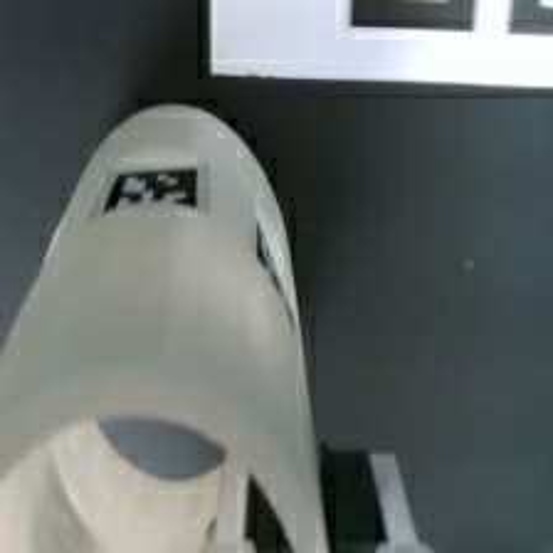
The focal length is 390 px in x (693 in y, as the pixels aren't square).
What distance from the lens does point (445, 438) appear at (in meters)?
0.177

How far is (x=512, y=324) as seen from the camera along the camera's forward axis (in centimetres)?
16.9

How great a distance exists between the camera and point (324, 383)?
0.172 metres

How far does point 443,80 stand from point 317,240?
60 millimetres

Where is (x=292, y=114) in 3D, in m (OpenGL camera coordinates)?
(0.005, 0.035, -0.155)

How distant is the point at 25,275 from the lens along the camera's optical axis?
0.162 m

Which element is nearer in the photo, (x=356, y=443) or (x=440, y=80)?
(x=440, y=80)

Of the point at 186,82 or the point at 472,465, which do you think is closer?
the point at 186,82

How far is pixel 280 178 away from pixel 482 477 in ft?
0.398

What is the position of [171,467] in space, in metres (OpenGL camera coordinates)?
(-0.049, -0.049, -0.175)

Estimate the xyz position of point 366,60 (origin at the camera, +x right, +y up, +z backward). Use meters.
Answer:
(0.033, 0.046, -0.152)

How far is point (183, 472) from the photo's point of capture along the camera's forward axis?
17.5 centimetres

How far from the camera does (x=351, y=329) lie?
0.168 m

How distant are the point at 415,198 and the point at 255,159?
6.6 centimetres

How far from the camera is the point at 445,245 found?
0.537ft

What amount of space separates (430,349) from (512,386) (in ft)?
0.127

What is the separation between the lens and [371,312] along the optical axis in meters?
0.167

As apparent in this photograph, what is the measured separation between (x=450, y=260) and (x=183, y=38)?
4.70 inches

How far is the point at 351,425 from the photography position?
6.89 inches

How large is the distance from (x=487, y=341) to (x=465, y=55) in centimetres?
6.9
